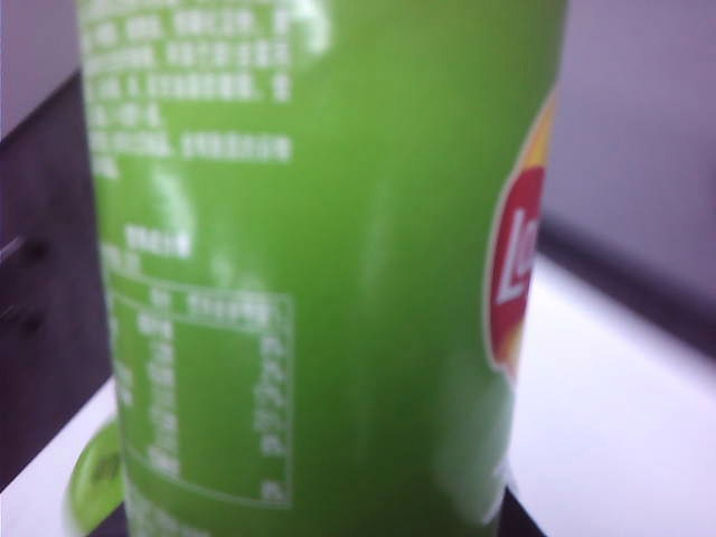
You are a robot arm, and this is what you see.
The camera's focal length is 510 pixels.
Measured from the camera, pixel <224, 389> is 0.061 metres away.
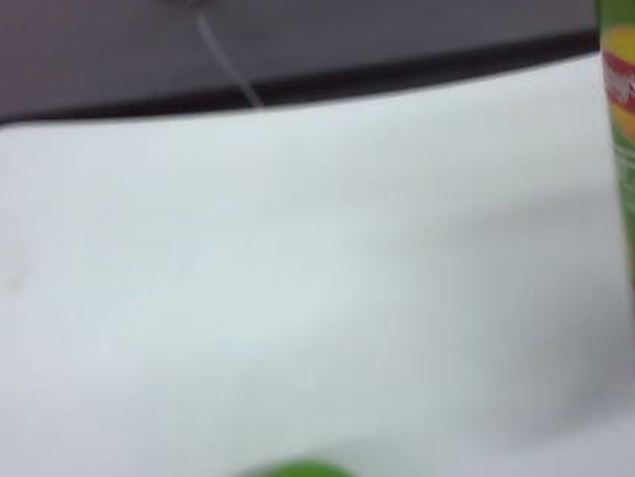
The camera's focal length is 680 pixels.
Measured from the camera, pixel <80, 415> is 0.357 metres away.
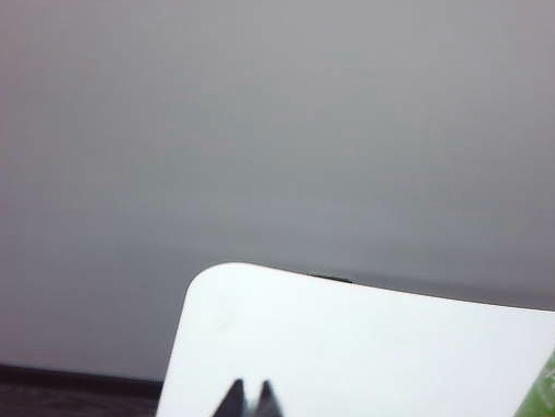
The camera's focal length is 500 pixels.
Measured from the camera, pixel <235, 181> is 0.816 metres away.
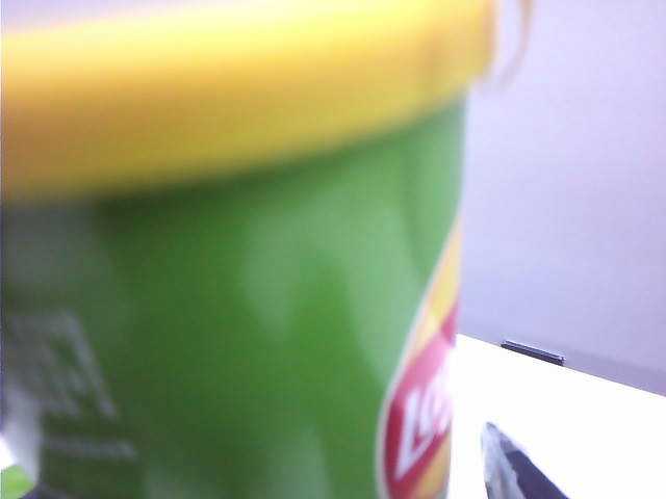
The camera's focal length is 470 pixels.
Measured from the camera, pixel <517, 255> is 0.631 metres away.
